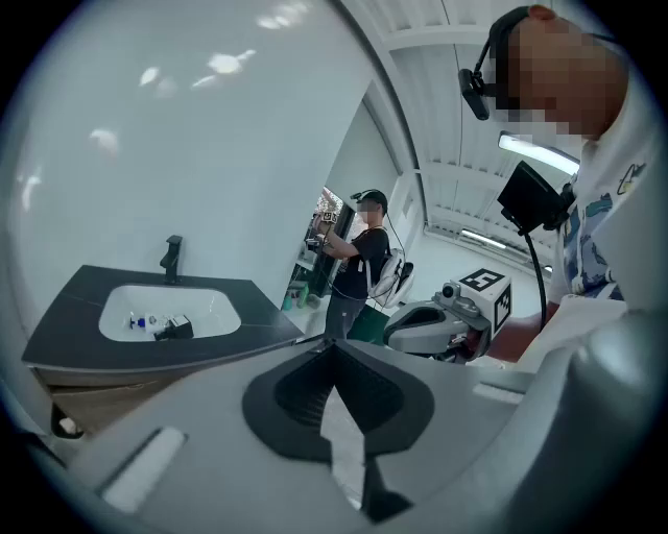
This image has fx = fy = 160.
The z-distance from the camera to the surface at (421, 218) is 4.10 metres.
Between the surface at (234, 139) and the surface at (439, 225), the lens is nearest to the surface at (234, 139).
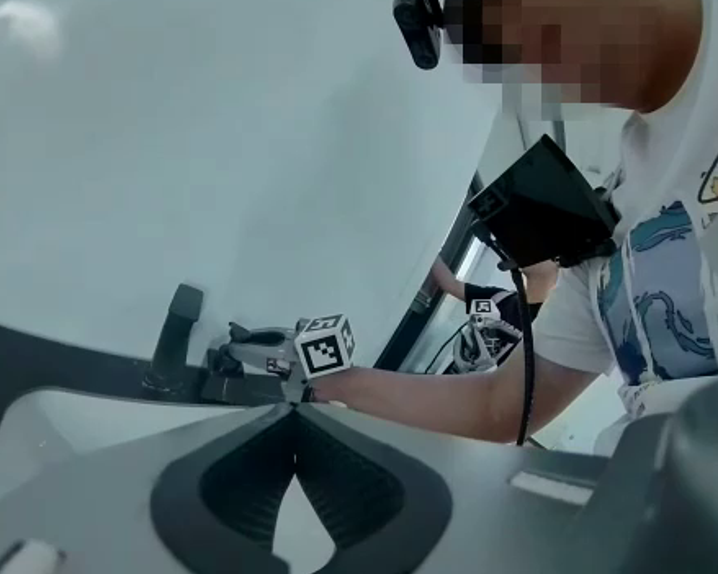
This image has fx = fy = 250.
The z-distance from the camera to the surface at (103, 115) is 0.17 metres.
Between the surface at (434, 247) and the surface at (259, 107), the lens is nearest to the surface at (259, 107).
